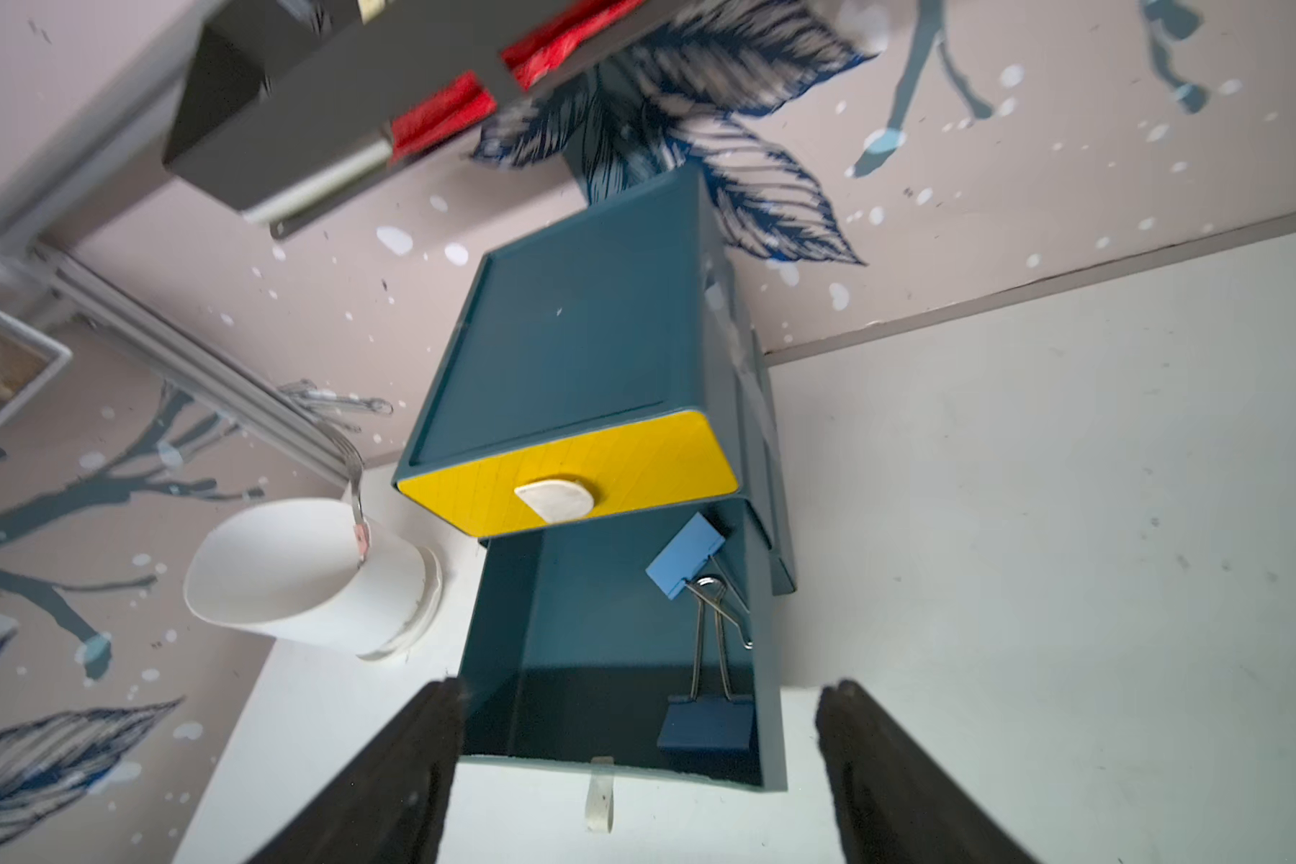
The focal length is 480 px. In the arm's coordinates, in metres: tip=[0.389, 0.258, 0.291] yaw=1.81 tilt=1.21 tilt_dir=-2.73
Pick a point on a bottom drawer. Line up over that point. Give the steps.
Bottom drawer: pixel (578, 643)
Where the gripper would land: (829, 822)
Error right in the image ≈ -0.135 m
Error up in the image ≈ 0.088 m
Image right, in the arm's axes = (cos(yaw), sin(yaw)) = (cos(1.81), sin(1.81)) = (-0.237, 0.972)
Image up, in the arm's axes = (-sin(yaw), cos(yaw)) = (-0.972, -0.237)
Move = error right * image right + error up * image up = -0.135 * (-0.237, 0.972) + 0.088 * (-0.972, -0.237) = (-0.054, -0.152) m
New position = tip + move = (0.389, 0.258) + (-0.054, -0.152) = (0.335, 0.106) m
Length of the move = sqrt((-0.054)^2 + (-0.152)^2) = 0.161 m
Lined up to begin with (within 0.02 m)? 0.161 >= 0.02, so no
